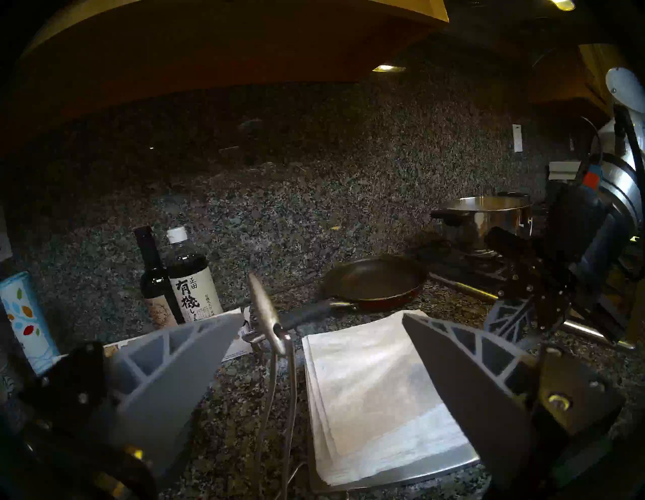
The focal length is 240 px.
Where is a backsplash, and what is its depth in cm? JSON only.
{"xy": [287, 181], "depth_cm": 53.5}
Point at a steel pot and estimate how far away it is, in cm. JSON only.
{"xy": [469, 219], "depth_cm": 46.9}
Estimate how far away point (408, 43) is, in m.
0.38
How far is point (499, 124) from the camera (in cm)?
80.0
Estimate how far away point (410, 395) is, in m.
0.21
